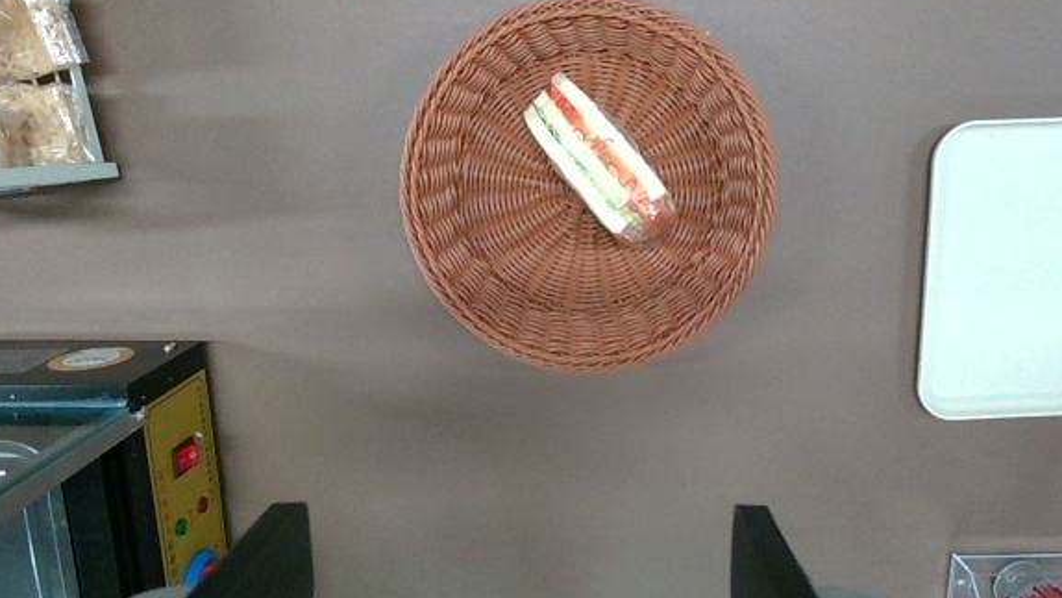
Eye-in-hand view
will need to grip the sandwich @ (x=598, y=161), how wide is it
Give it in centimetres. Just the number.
5.1
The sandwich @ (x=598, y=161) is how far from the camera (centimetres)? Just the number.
50.3
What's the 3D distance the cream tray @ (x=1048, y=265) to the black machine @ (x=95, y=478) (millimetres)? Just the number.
788
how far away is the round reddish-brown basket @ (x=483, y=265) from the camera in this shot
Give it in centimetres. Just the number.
61.1
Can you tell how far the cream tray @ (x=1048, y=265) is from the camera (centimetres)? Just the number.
62.3
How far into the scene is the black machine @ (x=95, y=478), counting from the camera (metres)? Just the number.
0.523
